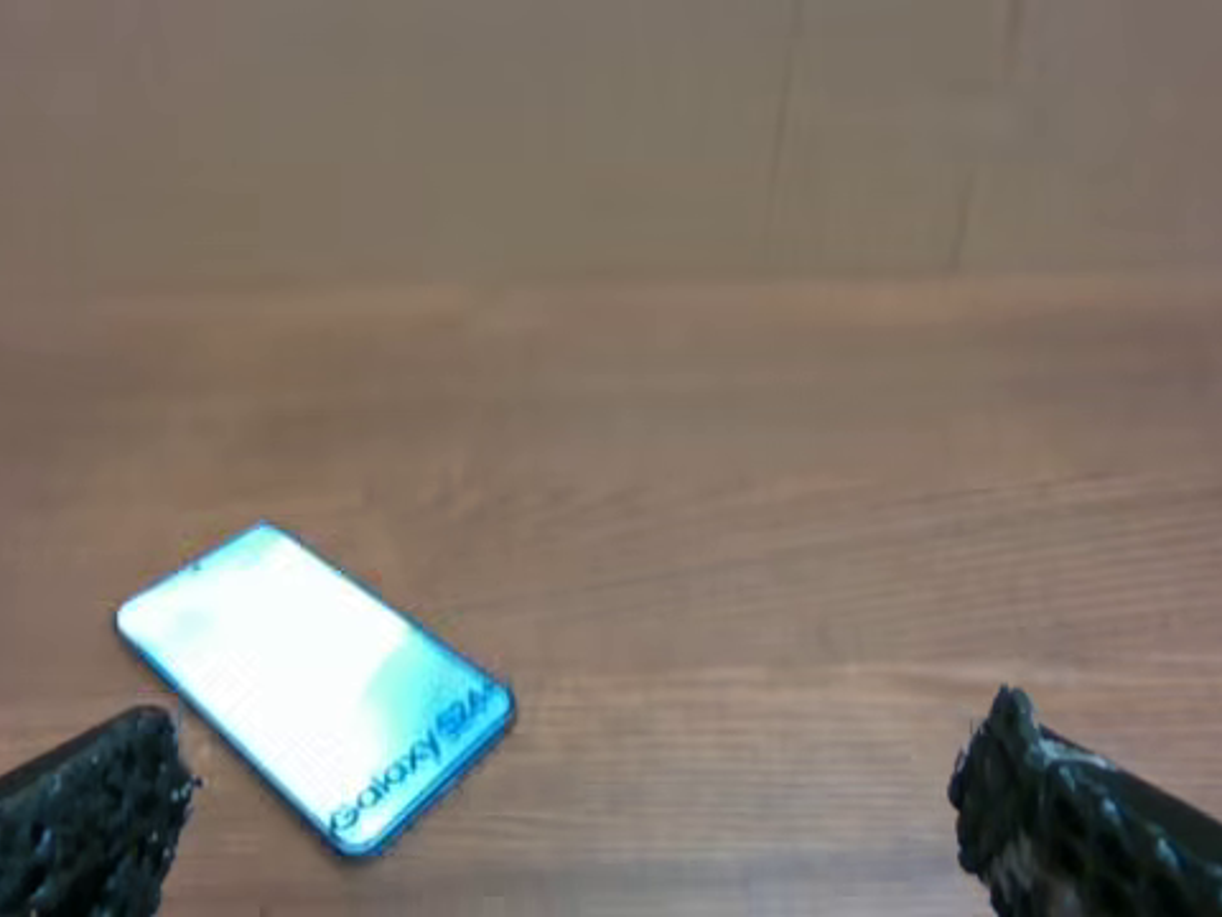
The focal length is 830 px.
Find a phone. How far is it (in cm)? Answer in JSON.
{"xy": [339, 696], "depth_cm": 29.0}
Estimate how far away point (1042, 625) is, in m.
0.33
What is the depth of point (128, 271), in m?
0.59
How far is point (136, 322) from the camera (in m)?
0.56
